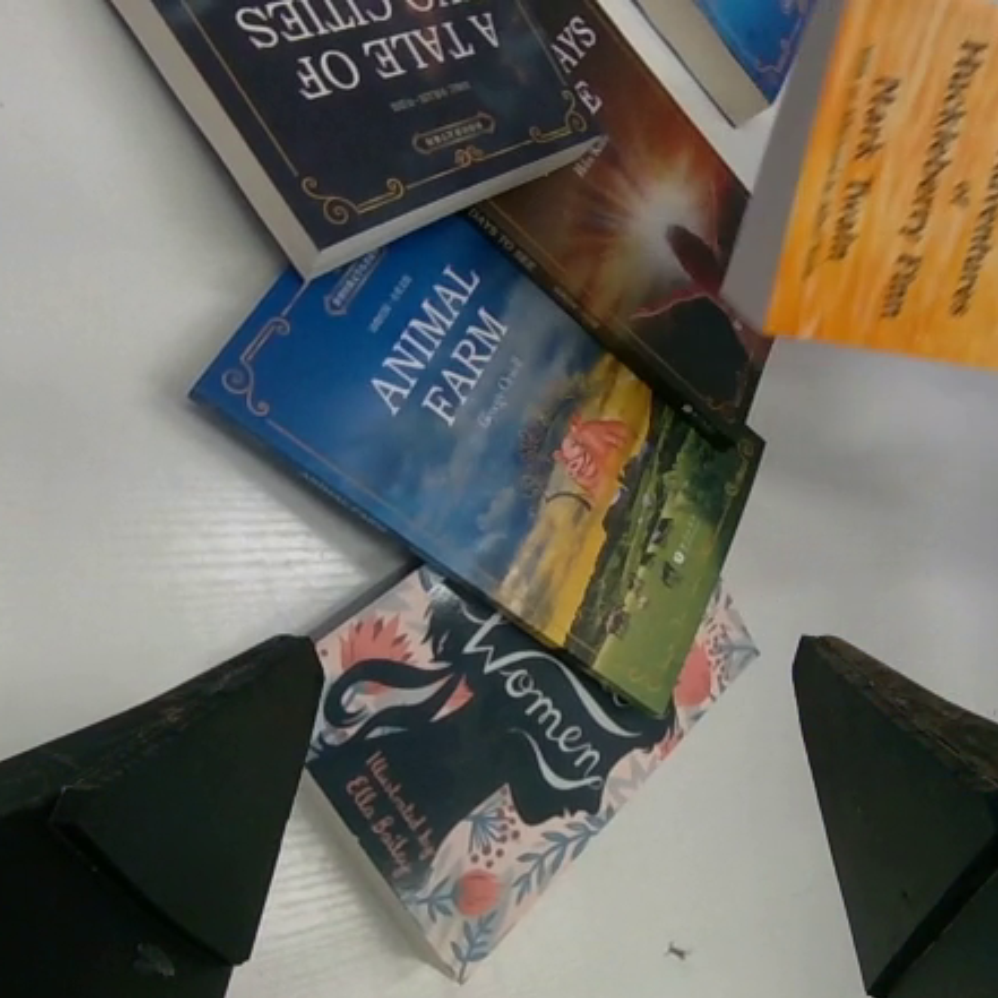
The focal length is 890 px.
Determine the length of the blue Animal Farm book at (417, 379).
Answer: I'd guess 20.5 centimeters.
